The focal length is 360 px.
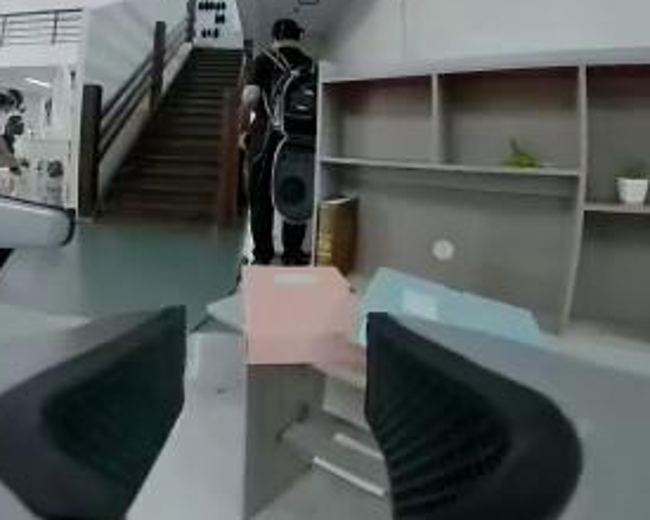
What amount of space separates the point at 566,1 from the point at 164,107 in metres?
4.123

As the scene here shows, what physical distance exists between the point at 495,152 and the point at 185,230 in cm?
267.9

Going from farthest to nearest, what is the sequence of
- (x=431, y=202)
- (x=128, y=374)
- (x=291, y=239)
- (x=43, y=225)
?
(x=291, y=239)
(x=431, y=202)
(x=43, y=225)
(x=128, y=374)

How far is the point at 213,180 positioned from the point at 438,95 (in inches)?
116.82

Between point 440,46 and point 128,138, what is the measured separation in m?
3.362

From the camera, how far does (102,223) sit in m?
2.846

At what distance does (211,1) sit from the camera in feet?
12.893

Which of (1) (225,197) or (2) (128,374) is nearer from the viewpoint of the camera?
(2) (128,374)

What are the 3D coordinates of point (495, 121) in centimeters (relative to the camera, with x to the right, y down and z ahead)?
(42.0, -30.8, 78.8)

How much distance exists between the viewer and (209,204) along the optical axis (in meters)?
3.252

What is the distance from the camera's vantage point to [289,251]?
7.074 ft

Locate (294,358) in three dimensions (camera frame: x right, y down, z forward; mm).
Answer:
(-50, 169, 633)

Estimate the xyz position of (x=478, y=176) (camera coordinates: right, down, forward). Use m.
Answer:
(0.375, -0.185, 0.831)

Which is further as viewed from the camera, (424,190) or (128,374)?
(424,190)

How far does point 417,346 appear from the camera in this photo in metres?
0.084

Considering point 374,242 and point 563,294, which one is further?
point 374,242

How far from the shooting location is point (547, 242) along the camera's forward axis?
2.635ft

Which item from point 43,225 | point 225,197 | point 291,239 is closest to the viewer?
point 43,225

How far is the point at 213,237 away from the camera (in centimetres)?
283.5

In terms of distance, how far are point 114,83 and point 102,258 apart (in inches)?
80.86

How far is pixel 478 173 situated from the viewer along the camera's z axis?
2.727ft

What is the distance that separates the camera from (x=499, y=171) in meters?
0.703

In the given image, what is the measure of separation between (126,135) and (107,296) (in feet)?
7.924
